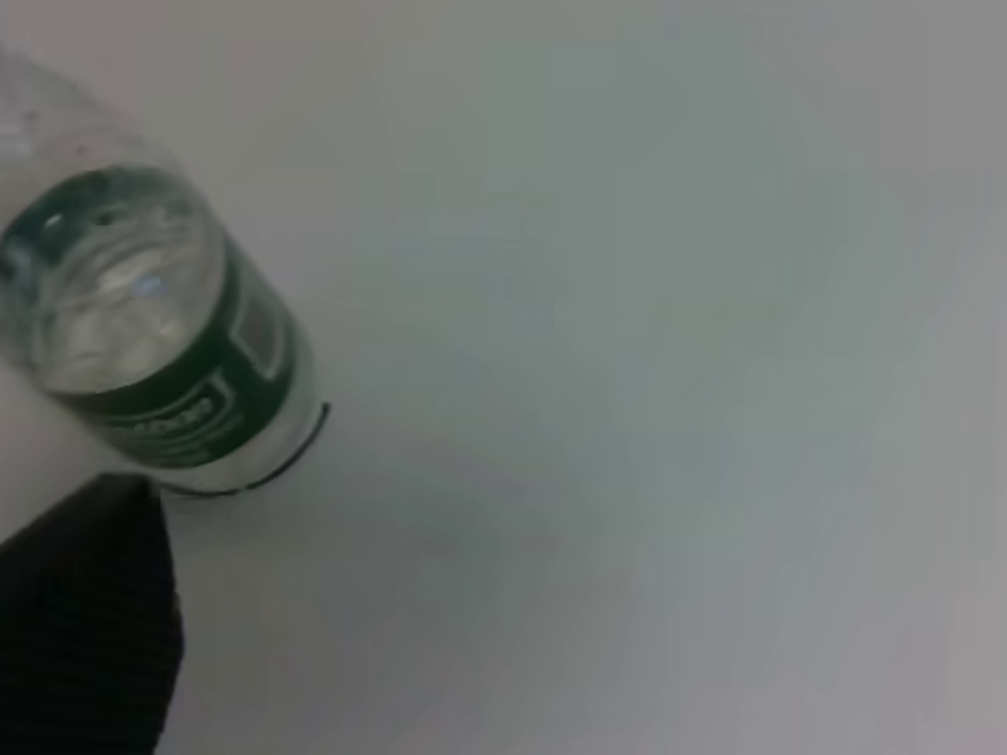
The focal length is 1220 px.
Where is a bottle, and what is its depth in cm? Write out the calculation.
Position in the image: (139, 311)
Edges: (22, 374), (182, 175)
Apparent span = sqrt((182 - 22)**2 + (374 - 175)**2) = 255 px
Physical span ~ 5.4 cm
Distance = focal length * physical span / apparent span = 1220 * 5.4 / 255 = 25.8 cm
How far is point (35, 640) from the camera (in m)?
0.09
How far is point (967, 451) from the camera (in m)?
0.33
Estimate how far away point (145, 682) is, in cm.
11.2
